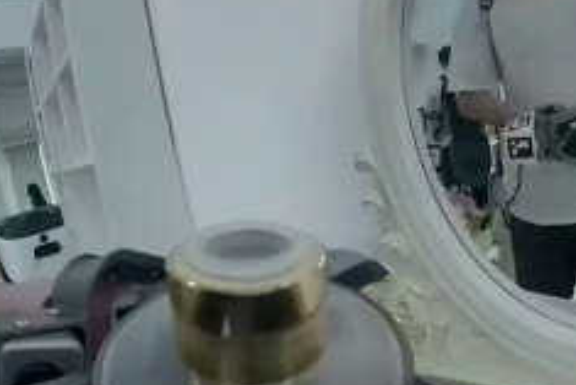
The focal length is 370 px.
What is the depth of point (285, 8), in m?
0.571
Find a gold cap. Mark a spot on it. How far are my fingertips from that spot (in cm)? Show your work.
Where the fingertips would meet: at (237, 374), depth ~ 10.7 cm
Gold cap: at (248, 305), depth ~ 5.7 cm
Forward = object depth - fingertip depth = 5.7 - 10.7 = -5.0 cm
Right of the fingertips ~ 0.5 cm
Down from the fingertips ~ -3.6 cm
Distance = sqrt(forward**2 + right**2 + down**2) = sqrt((-5.0)**2 + 0.5**2 + (-3.6)**2) = 6.2 cm
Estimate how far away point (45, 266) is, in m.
2.007
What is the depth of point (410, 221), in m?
0.471
